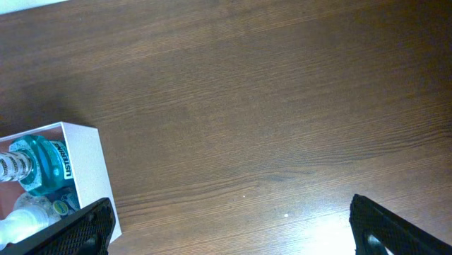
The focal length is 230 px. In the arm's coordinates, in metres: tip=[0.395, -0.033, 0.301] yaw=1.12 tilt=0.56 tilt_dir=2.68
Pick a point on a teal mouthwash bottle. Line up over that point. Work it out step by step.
Teal mouthwash bottle: at (35, 165)
Where the gripper would land: (222, 170)
Error right in the picture ≈ -0.229 m
Error up in the picture ≈ 0.010 m
Picture right, in the arm's axes = (cos(yaw), sin(yaw)) = (cos(1.12), sin(1.12)) = (0.436, 0.900)
Picture up, in the arm's axes = (-sin(yaw), cos(yaw)) = (-0.900, 0.436)
Move = error right × picture right + error up × picture up = -0.229 × (0.436, 0.900) + 0.010 × (-0.900, 0.436) = (-0.109, -0.202) m
Goal = tip + move = (0.395, -0.033) + (-0.109, -0.202) = (0.286, -0.235) m
Distance to move = √((-0.109)² + (-0.202)²) = 0.230 m
Lined up already (within 0.02 m)? 0.230 ≥ 0.02, so no
